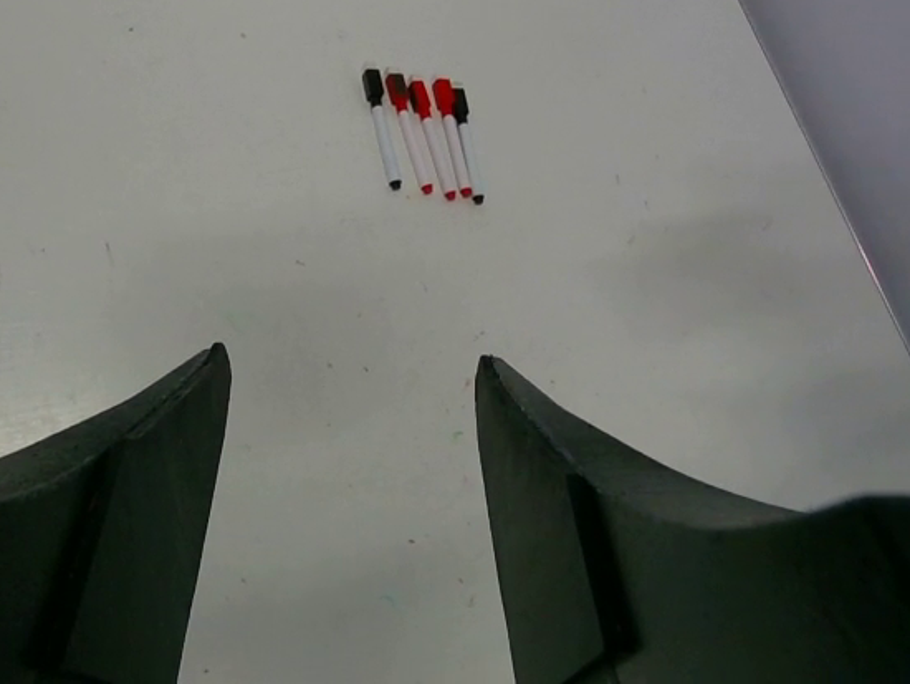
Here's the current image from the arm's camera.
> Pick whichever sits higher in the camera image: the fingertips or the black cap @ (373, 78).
the black cap @ (373, 78)
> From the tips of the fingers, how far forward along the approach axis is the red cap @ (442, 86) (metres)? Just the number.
0.40
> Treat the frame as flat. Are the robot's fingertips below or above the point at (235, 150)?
below
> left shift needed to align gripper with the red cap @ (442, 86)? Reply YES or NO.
NO
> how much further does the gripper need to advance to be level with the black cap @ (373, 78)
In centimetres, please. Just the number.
39
